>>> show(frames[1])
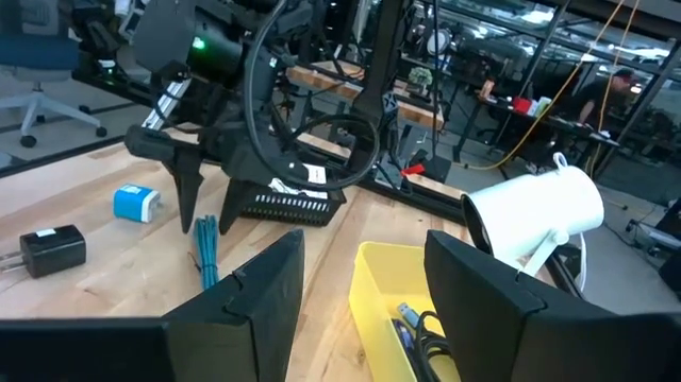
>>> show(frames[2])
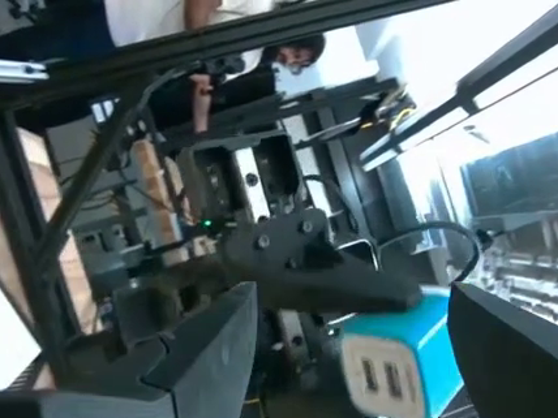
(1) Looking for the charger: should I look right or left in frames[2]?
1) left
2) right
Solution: 2) right
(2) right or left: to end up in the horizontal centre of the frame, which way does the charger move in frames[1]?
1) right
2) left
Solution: 1) right
